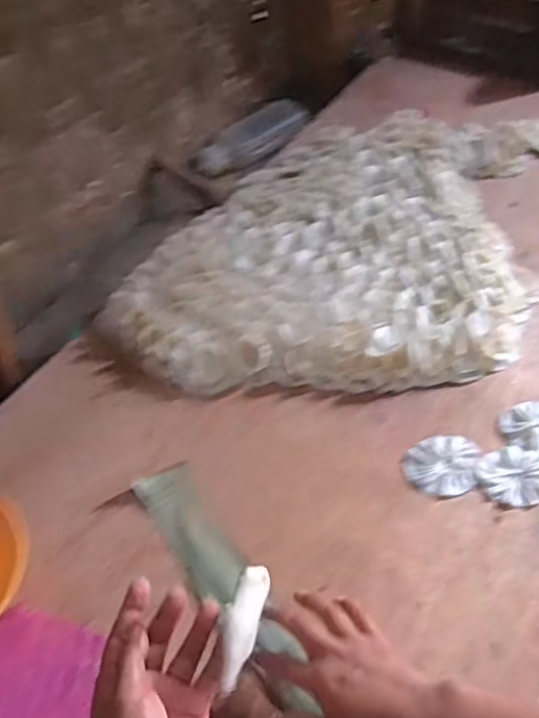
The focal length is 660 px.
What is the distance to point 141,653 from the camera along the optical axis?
1.373ft

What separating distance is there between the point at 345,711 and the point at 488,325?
49.6 centimetres

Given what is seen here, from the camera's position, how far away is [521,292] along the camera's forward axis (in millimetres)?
855

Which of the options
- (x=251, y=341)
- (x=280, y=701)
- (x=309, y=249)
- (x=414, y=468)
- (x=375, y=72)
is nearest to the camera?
(x=280, y=701)

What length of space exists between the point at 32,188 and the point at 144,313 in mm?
281

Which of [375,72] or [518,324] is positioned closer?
[518,324]

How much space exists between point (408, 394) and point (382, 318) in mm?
98

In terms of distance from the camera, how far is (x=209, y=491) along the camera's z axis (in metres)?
0.681

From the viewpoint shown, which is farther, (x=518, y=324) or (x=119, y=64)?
(x=119, y=64)

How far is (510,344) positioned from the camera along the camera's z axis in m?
0.787

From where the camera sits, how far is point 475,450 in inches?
27.19

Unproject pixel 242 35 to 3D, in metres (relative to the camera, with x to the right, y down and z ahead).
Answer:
(-0.030, -0.535, 1.353)

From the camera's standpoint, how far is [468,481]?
661mm

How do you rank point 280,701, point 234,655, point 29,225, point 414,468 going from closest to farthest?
1. point 234,655
2. point 280,701
3. point 414,468
4. point 29,225

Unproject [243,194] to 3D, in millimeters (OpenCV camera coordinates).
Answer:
(-26, -215, 1037)

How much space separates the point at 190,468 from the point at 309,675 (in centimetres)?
29.2

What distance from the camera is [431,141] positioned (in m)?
1.107

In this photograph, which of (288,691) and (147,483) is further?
(147,483)

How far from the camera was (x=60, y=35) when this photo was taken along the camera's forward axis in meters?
1.009

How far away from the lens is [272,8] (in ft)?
4.395

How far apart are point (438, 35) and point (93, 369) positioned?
92.7cm

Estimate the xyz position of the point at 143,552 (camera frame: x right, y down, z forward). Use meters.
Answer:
(-0.123, 0.197, 0.655)

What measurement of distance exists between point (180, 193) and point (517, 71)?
2.258 ft
